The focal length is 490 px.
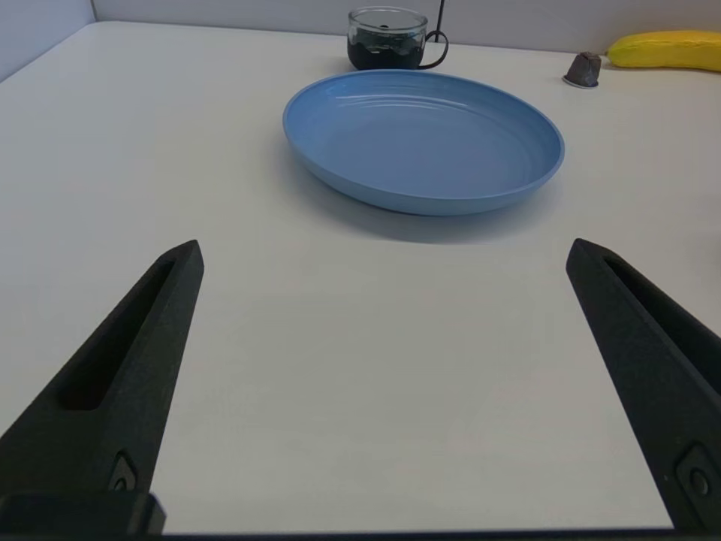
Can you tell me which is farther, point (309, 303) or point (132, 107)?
point (132, 107)

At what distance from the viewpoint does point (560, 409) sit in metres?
0.210

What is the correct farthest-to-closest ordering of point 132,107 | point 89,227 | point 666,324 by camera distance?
point 132,107
point 89,227
point 666,324

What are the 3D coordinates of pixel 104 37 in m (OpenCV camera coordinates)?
(-0.287, -0.260, 0.538)

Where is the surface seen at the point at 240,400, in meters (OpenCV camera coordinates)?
(-0.051, 0.056, 0.205)

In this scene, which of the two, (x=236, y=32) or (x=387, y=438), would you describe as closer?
(x=387, y=438)

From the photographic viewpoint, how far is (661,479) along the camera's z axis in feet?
0.276

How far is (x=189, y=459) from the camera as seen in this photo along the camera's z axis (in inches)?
7.24

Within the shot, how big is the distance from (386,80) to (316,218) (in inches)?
7.02

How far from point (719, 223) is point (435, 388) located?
0.253 m

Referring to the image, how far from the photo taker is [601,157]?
15.38 inches

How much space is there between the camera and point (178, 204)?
30.9 cm

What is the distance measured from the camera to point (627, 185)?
0.360 metres

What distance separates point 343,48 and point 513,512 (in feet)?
1.682

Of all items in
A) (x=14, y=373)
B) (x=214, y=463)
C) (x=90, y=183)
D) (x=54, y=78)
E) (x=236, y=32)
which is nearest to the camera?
(x=214, y=463)

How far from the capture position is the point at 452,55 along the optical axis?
1.814 ft

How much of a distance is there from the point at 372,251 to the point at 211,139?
0.177 meters

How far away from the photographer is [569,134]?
1.373 feet

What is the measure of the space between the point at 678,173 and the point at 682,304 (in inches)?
6.39

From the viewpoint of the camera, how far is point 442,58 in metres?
0.522

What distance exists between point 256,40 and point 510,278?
17.38 inches

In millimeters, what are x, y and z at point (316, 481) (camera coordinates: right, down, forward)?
(-17, 79, 181)
